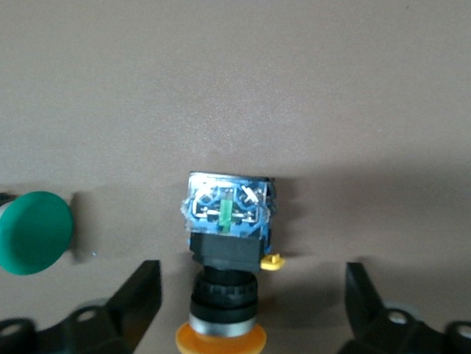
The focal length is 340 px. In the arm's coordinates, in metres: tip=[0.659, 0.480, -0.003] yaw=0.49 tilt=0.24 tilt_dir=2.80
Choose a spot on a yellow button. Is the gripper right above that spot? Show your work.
Yellow button: at (225, 273)
Where the gripper would land: (256, 271)
Error right in the picture ≈ -0.007 m
Error up in the picture ≈ 0.007 m
Picture right, in the arm's axes = (cos(yaw), sin(yaw)) = (cos(0.49), sin(0.49)) = (0.882, 0.471)
Picture up, in the arm's axes = (-sin(yaw), cos(yaw)) = (-0.471, 0.882)
Move = error right · picture right + error up · picture up = -0.007 · (0.882, 0.471) + 0.007 · (-0.471, 0.882) = (-0.009, 0.003) m
New position = tip + move = (0.659, 0.480) + (-0.009, 0.003) = (0.650, 0.483) m
Distance to move = √((-0.009)² + 0.003²) = 0.009 m
Lined up (within 0.02 m)? 0.009 < 0.02, so yes
